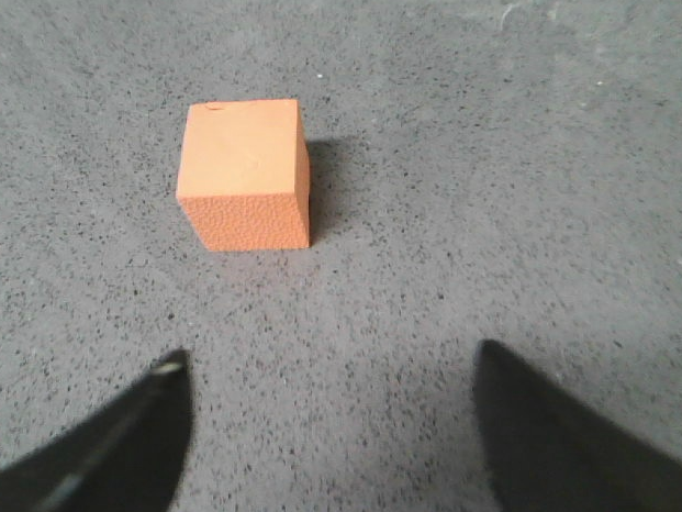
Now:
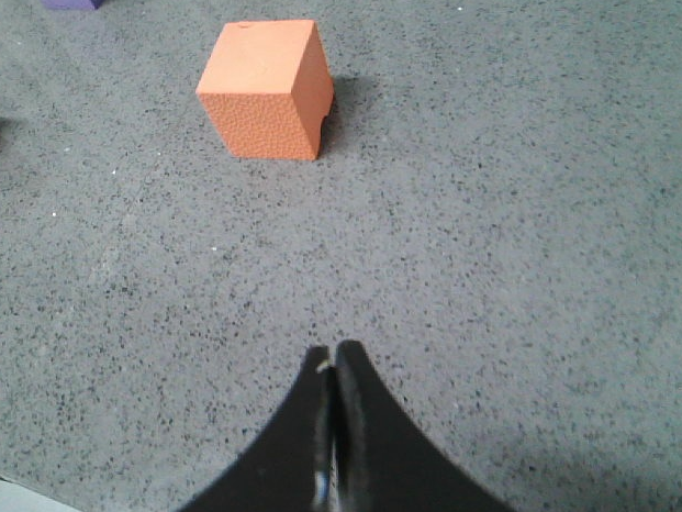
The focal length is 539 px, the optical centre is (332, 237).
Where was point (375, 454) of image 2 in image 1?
on the gripper
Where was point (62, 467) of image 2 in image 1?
out of view
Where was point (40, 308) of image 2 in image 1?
out of view
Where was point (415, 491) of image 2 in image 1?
on the gripper
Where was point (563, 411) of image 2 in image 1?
out of view
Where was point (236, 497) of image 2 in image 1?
on the gripper
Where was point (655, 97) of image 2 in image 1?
hidden
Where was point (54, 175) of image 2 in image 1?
out of view
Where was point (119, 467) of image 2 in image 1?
out of view
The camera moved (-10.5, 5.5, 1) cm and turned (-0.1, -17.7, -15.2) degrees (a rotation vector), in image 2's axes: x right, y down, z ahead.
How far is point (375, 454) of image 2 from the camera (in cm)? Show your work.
Match in image 1: it moves with the camera, so can't triangulate
Depth ≈ 7.3 cm
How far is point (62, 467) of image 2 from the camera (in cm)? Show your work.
Match in image 1: out of view, so can't triangulate
Depth ≈ 27.4 cm
